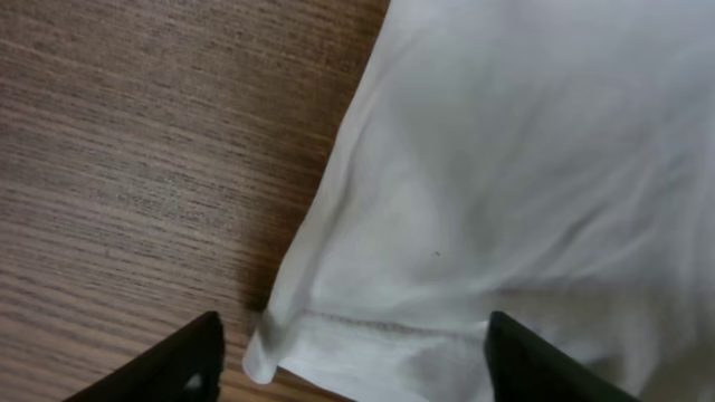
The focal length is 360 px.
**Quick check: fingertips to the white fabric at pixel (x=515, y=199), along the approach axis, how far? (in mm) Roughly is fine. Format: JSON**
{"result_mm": 11}

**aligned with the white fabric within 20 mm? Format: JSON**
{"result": false}

